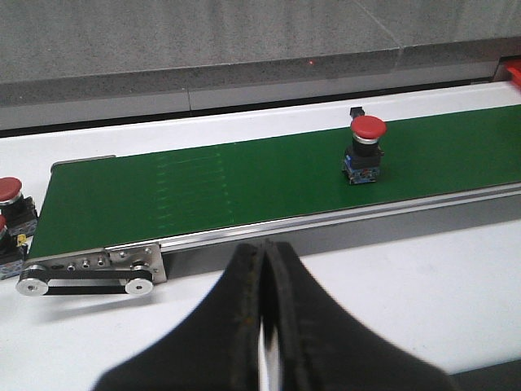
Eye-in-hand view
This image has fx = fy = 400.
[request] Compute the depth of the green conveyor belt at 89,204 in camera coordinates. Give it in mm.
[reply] Approx. 451 mm.
